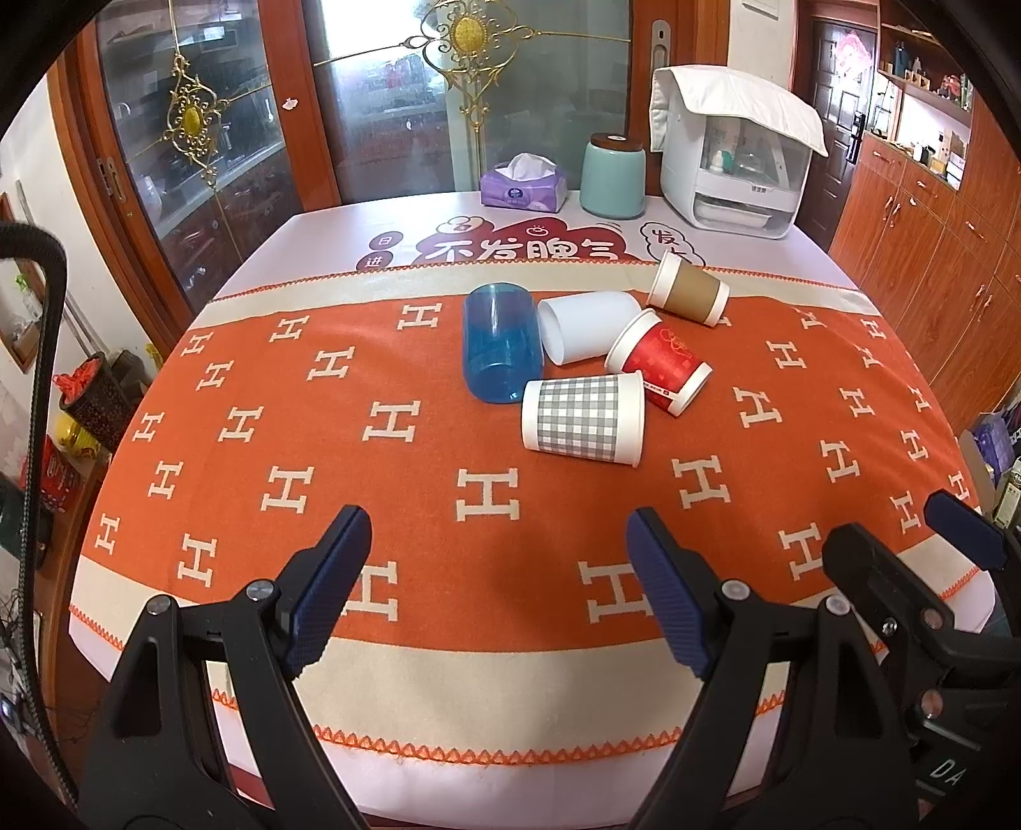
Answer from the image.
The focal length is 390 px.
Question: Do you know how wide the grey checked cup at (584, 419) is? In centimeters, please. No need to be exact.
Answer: around 6 centimeters

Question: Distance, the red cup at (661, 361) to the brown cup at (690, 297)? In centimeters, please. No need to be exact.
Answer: around 14 centimeters

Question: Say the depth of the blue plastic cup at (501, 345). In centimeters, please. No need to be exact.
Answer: around 32 centimeters

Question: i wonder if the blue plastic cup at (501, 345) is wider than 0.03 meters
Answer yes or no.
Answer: yes

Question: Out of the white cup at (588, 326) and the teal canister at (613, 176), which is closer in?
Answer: the white cup

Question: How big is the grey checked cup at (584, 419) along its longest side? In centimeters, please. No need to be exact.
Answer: around 9 centimeters

